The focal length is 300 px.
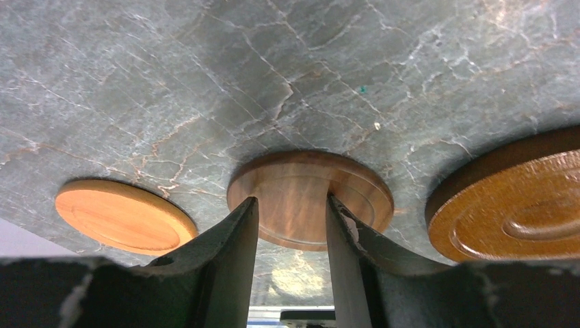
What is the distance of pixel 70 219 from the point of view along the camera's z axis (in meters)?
0.197

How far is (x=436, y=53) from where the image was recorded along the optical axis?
0.092m

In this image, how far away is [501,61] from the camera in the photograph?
0.092 m

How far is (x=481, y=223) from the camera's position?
146 millimetres

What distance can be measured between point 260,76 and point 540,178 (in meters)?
0.117

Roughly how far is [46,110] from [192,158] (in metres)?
0.066

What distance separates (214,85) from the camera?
111 mm

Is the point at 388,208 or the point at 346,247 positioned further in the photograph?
the point at 388,208

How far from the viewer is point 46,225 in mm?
229

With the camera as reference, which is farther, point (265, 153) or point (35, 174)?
point (35, 174)

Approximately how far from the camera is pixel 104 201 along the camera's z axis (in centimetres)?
17.6

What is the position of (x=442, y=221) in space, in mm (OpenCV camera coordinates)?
(72, 27, 144)

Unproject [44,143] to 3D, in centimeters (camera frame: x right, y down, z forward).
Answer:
(-12.8, -1.1, 14.9)

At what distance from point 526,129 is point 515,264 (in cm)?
10.1

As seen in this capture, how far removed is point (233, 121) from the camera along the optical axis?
12.3cm

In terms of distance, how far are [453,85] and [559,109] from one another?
1.55 inches

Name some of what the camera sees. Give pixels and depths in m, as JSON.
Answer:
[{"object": "pale coaster", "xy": [124, 215], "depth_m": 0.187}, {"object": "dark coaster", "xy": [294, 180], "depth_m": 0.140}]

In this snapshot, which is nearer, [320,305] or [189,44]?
[189,44]
